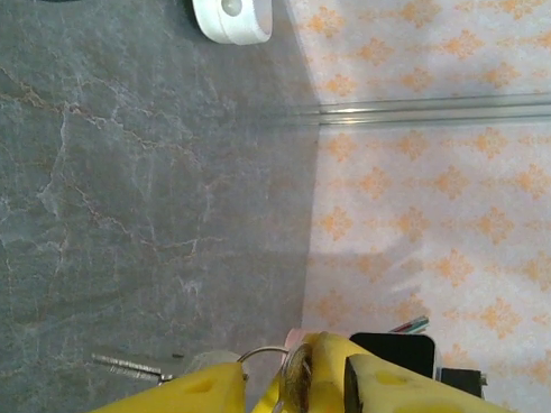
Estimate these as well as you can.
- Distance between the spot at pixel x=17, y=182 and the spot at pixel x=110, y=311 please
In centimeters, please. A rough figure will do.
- 8 cm
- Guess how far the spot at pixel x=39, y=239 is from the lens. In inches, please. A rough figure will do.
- 7 in
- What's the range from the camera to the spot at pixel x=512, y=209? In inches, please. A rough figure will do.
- 26 in
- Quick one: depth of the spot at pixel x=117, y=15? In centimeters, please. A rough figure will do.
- 23 cm
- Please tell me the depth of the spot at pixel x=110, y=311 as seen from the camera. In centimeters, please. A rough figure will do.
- 23 cm
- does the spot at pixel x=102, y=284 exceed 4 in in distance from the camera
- Yes
